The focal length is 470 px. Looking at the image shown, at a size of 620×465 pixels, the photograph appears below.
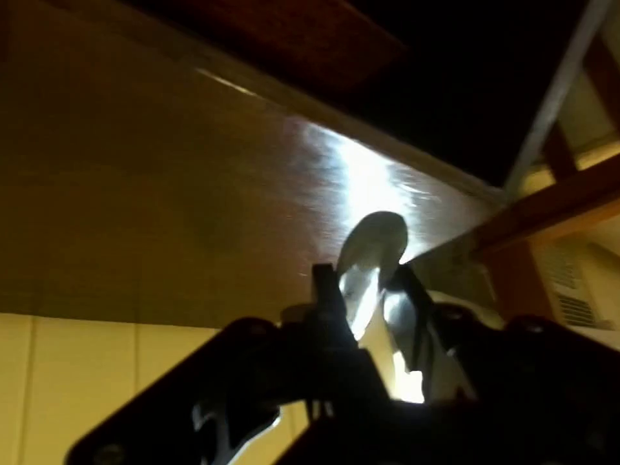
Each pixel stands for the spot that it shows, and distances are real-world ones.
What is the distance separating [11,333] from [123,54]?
271 millimetres

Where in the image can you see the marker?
(373, 249)

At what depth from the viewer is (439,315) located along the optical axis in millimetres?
130

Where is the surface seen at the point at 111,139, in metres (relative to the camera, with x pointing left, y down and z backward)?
(0.078, -0.037, -0.182)

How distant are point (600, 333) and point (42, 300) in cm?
118.8

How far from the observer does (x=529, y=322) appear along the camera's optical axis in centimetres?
12.5

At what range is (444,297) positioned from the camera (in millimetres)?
696

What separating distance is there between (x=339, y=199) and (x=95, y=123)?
12.9cm

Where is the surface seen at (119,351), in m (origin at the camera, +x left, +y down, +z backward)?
(0.155, 0.097, -0.376)

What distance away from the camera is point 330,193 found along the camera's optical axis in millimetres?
248

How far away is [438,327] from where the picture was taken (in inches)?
4.91

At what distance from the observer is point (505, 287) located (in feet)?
2.488

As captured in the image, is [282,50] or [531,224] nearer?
[282,50]

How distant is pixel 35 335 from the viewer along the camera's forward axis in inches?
13.31

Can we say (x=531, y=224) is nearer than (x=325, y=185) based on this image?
No

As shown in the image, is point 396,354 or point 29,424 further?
point 396,354

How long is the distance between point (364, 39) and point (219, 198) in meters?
0.153

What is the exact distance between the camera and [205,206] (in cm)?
24.0
